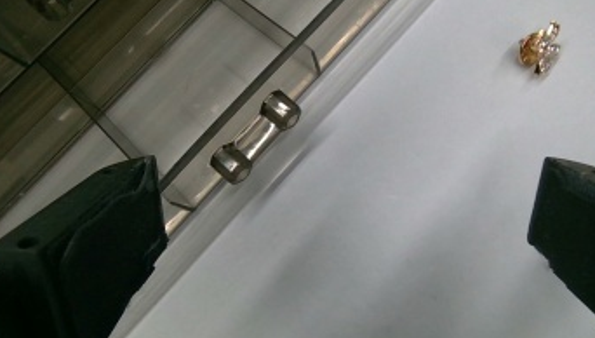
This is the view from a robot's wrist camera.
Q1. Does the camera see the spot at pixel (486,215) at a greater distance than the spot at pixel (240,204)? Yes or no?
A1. no

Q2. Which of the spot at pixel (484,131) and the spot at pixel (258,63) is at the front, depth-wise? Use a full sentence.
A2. In this photo, of the spot at pixel (484,131) and the spot at pixel (258,63), the one closer to the camera is the spot at pixel (484,131).

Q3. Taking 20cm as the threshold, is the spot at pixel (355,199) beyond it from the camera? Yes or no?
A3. no

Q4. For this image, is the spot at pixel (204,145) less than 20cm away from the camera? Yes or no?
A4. yes

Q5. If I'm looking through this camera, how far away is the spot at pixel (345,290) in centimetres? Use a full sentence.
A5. The photo places the spot at pixel (345,290) at a depth of 12.5cm.

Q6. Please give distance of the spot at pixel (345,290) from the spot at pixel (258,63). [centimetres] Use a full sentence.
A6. The actual distance between the spot at pixel (345,290) and the spot at pixel (258,63) is close to 9.6cm.

